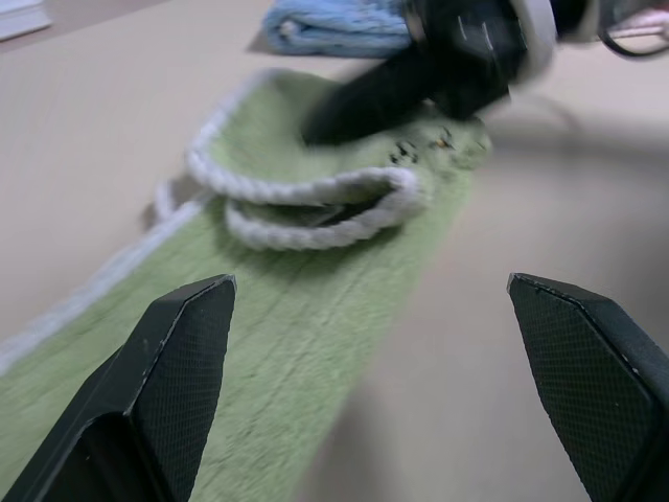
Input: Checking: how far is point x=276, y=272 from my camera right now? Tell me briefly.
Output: Estimated at 16.6 cm.
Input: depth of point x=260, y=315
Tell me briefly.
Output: About 15.3 cm.
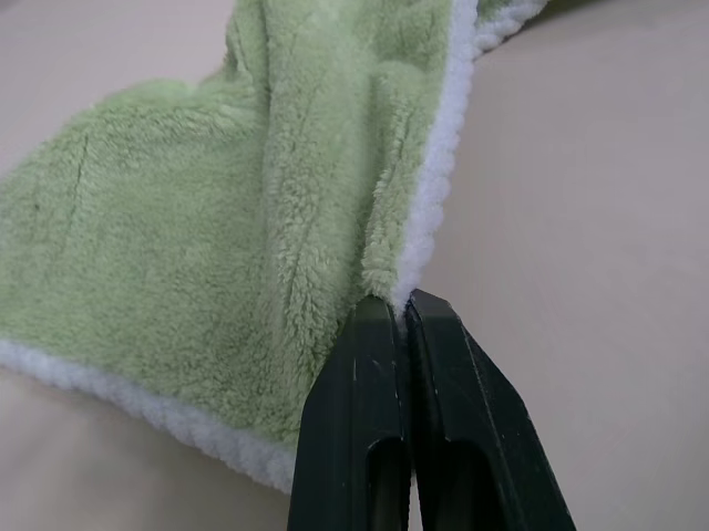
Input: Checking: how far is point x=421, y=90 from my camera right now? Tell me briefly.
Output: Estimated at 11.2 cm.
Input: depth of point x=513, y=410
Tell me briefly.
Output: About 6.3 cm.
